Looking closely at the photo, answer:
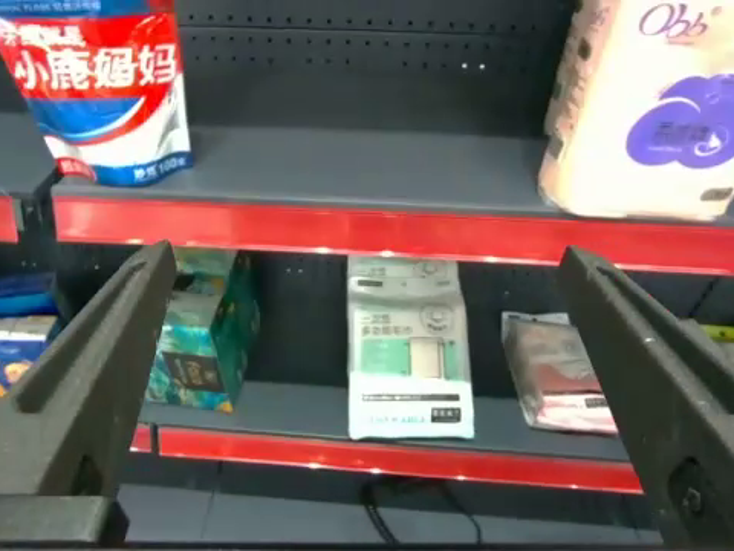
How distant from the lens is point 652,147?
1.264 ft

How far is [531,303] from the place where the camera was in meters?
0.843

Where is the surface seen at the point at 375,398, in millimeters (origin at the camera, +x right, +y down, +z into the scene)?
(12, 168, 683)

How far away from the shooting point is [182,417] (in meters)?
0.688

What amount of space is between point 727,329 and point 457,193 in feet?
2.189

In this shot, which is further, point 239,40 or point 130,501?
point 130,501

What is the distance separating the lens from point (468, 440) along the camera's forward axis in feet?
2.281

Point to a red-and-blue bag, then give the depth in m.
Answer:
[95, 84], 0.393 m

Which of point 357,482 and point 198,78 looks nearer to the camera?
point 198,78

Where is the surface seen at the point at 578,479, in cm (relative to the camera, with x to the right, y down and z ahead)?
(28.6, 27.6, 69.0)

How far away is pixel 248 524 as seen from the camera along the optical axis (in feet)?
2.994

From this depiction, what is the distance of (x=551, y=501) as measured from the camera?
39.99 inches

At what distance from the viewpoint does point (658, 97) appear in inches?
14.21

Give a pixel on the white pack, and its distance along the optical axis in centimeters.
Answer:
(678, 100), 36.2 centimeters

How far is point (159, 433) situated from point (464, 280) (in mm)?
511

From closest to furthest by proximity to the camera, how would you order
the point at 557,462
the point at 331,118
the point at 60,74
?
1. the point at 60,74
2. the point at 331,118
3. the point at 557,462

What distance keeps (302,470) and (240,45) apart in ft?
2.557

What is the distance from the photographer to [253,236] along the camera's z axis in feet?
1.417

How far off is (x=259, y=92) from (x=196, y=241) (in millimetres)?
237
